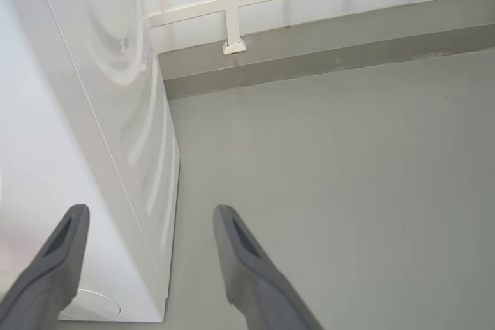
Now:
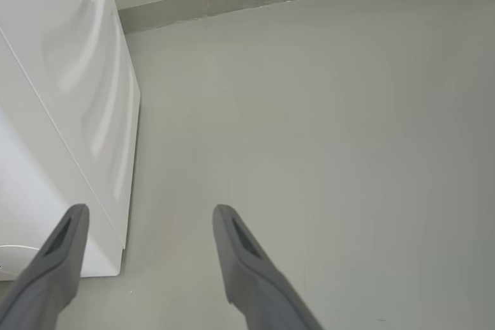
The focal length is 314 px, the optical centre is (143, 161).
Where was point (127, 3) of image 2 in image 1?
[171, 75]
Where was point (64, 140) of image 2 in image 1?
[129, 202]
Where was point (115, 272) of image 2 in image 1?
[159, 319]
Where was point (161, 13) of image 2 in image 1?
[198, 83]
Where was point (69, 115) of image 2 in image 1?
[133, 182]
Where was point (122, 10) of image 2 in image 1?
[166, 80]
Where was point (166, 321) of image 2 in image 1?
out of view
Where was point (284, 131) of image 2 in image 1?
[314, 196]
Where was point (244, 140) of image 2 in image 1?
[277, 202]
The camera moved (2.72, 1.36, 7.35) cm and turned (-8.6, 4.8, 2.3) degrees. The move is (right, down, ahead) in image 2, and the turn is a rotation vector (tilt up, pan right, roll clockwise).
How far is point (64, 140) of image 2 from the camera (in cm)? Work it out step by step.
In image 1: (129, 202)
Lens distortion: small
Without the rotation = (129, 202) rotated by (8.6, -4.8, -2.3) degrees = (103, 156)
Disparity in x = 103 − 64 = 39 px
Pixels from centre = 103 − 143 = -40 px
Depth = (focal length × move right − pixels from centre × move ahead) ÷ disparity = (314 × 2.72 − (-40) × 7.35) ÷ 39 = (854.08 − (-294)) ÷ 39 = 1148.08 ÷ 39 = 29.4 cm
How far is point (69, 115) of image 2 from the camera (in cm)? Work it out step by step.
In image 1: (133, 182)
Lens distortion: small
Without the rotation = (133, 182) rotated by (8.6, -4.8, -2.3) degrees = (106, 136)
Disparity in x = 106 − 69 = 37 px
Pixels from centre = 106 − 143 = -37 px
Depth = (focal length × move right − pixels from centre × move ahead) ÷ disparity = (314 × 2.72 − (-37) × 7.35) ÷ 37 = (854.08 − (-271.95)) ÷ 37 = 1126.03 ÷ 37 = 30.4 cm
